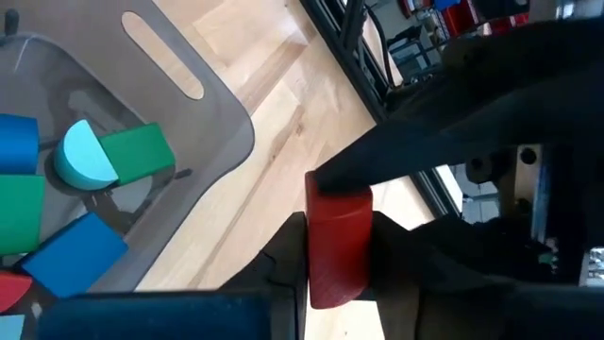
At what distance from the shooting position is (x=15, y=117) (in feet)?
0.491

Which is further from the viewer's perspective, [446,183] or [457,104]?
[446,183]

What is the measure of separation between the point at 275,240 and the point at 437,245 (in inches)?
2.77

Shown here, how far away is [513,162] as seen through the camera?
0.114 m

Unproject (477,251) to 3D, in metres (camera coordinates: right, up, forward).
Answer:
(0.065, -0.030, 0.114)

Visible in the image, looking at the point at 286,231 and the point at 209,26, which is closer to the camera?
the point at 286,231

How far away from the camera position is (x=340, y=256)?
0.277ft

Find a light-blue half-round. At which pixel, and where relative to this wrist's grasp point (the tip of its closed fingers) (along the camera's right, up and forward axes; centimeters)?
(85, 155), offset (-12.5, 2.7, 4.9)

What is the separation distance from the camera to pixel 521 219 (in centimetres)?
11.7

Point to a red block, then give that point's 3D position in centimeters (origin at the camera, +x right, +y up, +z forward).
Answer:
(337,240), at (0.9, -1.9, 8.3)

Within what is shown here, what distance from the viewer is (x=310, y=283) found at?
88mm

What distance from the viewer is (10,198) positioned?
138 mm

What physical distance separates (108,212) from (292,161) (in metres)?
0.180

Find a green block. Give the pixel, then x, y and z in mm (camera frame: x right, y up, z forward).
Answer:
(137, 150), at (-103, 13, 187)

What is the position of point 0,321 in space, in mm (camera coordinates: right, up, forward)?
(-134, -66, 135)

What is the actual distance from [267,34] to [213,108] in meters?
0.192

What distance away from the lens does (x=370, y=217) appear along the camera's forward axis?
0.278 feet

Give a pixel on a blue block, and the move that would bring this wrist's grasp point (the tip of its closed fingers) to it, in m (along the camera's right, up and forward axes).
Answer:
(76, 255), offset (-0.126, -0.024, 0.045)

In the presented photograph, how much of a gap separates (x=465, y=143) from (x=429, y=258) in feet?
0.114

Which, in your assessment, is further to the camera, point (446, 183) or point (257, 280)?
point (446, 183)

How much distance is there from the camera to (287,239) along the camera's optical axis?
81 millimetres
